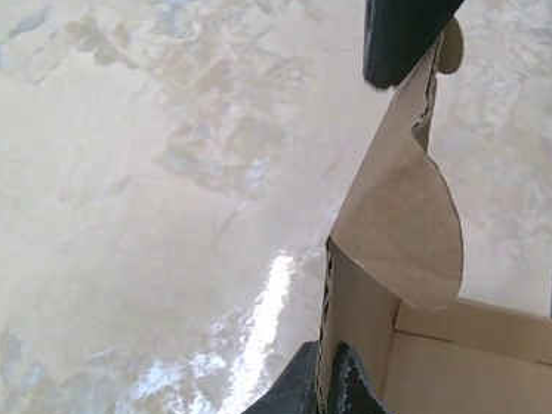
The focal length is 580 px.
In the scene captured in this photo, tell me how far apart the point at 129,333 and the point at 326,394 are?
0.29m

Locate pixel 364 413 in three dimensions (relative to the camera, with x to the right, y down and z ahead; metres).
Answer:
(0.015, 0.035, 0.093)

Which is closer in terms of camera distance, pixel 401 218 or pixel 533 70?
pixel 401 218

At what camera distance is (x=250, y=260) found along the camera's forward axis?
394 mm

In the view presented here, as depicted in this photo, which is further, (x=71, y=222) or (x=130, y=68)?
(x=130, y=68)

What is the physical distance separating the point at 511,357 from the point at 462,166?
0.534 feet

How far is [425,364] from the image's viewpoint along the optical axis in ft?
1.05

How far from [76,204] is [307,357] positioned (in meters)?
0.33

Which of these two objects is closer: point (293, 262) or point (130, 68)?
point (293, 262)

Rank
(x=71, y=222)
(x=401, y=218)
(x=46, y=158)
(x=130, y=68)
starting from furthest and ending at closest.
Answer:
(x=130, y=68) > (x=46, y=158) > (x=71, y=222) > (x=401, y=218)

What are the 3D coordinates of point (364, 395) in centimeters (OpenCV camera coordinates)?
(1.6, 3.4, 10.2)

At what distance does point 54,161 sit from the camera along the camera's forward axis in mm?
438

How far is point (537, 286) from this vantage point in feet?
1.25

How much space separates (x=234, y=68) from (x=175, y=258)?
172 millimetres

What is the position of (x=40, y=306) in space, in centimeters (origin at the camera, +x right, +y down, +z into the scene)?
(-14.6, 6.4, 38.2)

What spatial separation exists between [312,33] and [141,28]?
0.14m

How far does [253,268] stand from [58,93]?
0.685ft

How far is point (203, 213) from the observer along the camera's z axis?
414 mm

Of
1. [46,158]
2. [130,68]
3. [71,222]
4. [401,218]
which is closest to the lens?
[401,218]

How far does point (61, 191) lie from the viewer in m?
0.42

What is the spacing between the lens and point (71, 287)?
38.8cm

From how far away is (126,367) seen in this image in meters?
0.36

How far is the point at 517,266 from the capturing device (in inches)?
15.27
